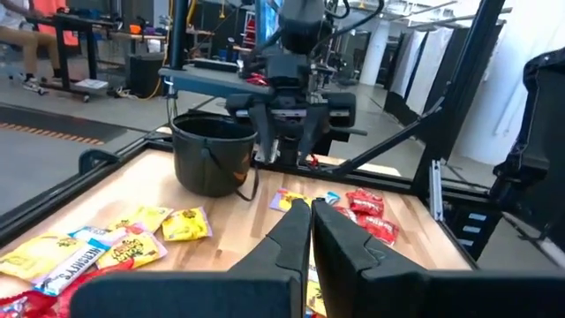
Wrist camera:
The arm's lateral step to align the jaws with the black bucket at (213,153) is six inches to the left.
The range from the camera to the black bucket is twenty inches.
